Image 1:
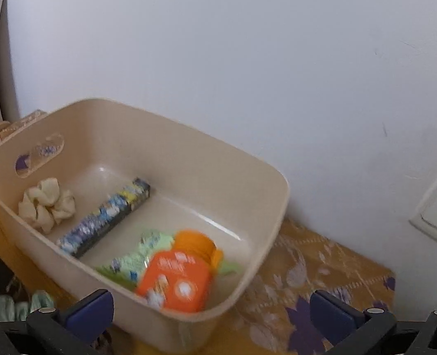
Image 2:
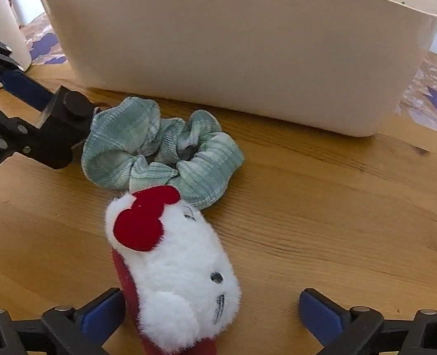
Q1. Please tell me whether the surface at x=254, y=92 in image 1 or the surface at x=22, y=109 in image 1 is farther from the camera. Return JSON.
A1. {"estimate": "surface at x=22, y=109 in image 1"}

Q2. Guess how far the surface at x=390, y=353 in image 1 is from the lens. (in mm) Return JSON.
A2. {"estimate_mm": 71}

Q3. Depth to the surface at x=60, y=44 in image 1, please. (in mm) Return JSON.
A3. {"estimate_mm": 478}

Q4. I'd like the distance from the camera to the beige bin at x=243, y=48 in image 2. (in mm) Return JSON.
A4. {"estimate_mm": 175}

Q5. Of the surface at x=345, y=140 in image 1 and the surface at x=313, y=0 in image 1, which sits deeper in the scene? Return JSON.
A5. {"estimate": "surface at x=345, y=140 in image 1"}

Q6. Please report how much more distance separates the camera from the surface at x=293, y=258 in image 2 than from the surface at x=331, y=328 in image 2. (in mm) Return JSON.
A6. {"estimate_mm": 66}

